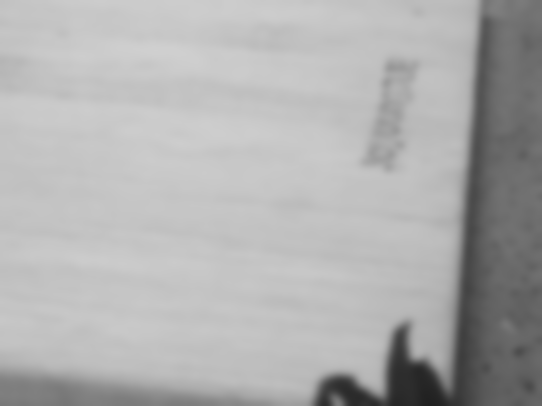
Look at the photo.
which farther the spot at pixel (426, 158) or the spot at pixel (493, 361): spot at pixel (426, 158)
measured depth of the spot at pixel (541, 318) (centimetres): 22.8
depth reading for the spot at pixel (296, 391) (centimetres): 18.9
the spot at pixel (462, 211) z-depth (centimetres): 23.8
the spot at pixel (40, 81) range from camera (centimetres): 30.0
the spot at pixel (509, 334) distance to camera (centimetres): 22.3
